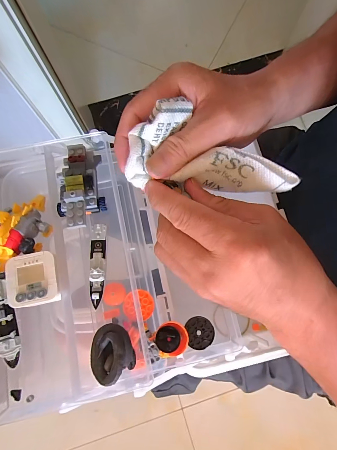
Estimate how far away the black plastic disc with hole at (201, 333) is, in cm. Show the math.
Opposite edges: (199, 316), (199, 350)
True size ~ 3.5 cm
Size in pixels = 350 - 316 = 34 px
Focal length ~ 250 px
Distance from the camera = focal length * true size / size in pixels = 250 * 3.5 / 34 = 25.7 cm
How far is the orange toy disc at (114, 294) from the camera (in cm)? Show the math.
Opposite edges: (114, 282), (114, 306)
True size ~ 2.5 cm
Size in pixels = 306 - 282 = 24 px
Distance from the camera = focal length * true size / size in pixels = 250 * 2.5 / 24 = 26.0 cm
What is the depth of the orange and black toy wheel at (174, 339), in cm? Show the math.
Opposite edges: (171, 321), (171, 356)
True size ~ 3.4 cm
Size in pixels = 356 - 321 = 35 px
Distance from the camera = focal length * true size / size in pixels = 250 * 3.4 / 35 = 24.3 cm
